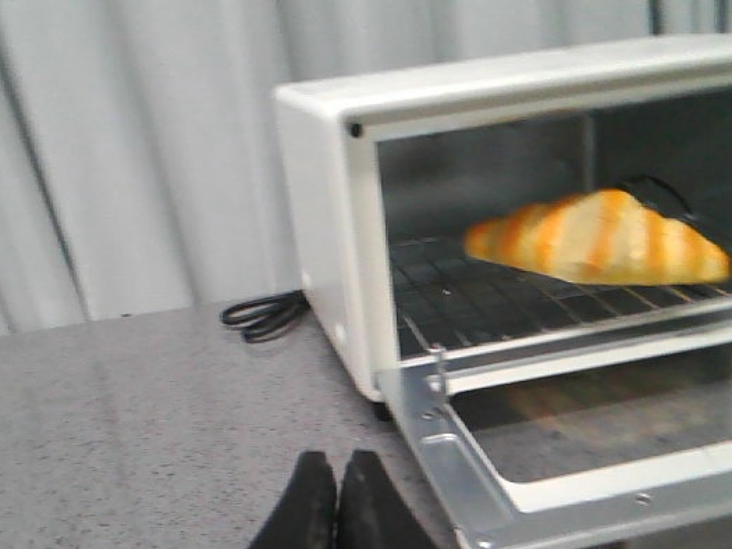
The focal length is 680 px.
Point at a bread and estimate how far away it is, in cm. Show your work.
Location: (597, 236)
Edge pixels: (597, 191), (597, 284)
Span in pixels = 284 - 191 = 93 px
True span: about 5.8 cm
Distance from the camera = focal length * true span / span in pixels = 680 * 5.8 / 93 = 42.4 cm
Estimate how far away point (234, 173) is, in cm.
65.8
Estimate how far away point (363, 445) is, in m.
0.42
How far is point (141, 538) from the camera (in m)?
0.36
